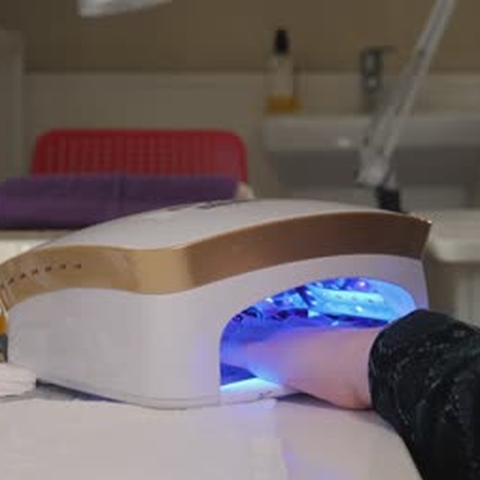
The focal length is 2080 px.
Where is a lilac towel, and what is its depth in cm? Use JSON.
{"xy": [97, 197], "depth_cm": 194.5}
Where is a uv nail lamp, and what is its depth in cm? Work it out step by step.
Location: (201, 295)
Edges: (8, 333), (420, 254)
Apparent size = sqrt((420 - 8)^2 + (333 - 254)^2) = 420 px
Actual size ≈ 28.3 cm
Distance from the camera = focal length * actual size / apparent size = 2080 * 28.3 / 420 = 140.2 cm
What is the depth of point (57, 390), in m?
1.430
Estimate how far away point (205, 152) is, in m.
2.789
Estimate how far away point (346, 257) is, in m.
1.436
